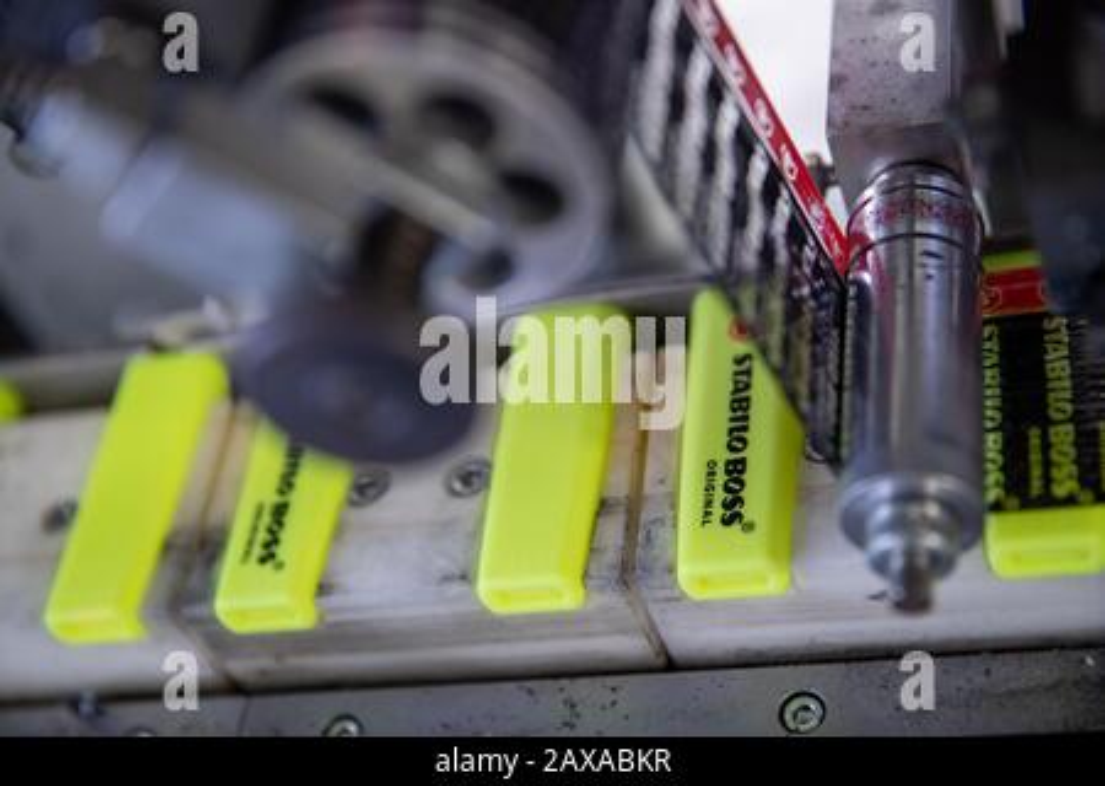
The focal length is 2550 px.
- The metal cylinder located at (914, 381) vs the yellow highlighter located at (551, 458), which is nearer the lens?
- The metal cylinder.
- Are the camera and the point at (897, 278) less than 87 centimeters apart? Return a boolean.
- True
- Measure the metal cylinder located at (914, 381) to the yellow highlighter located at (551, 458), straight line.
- 14.4 centimeters.
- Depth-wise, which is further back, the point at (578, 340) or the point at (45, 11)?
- The point at (578, 340).
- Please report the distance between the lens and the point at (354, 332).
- 44.6 centimeters.
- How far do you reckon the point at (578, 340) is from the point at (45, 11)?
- 23.2 centimeters.
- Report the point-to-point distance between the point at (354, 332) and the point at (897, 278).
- 15.6 centimeters.
